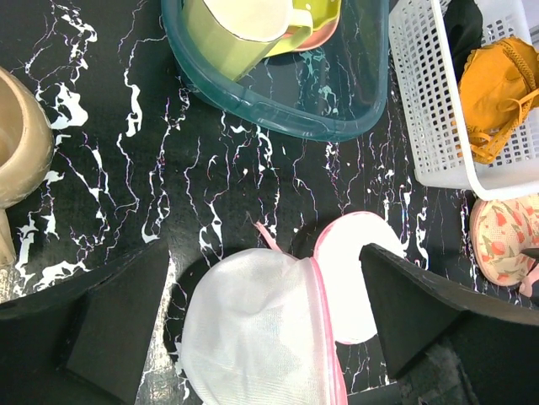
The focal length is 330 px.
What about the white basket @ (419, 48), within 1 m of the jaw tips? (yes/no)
Yes
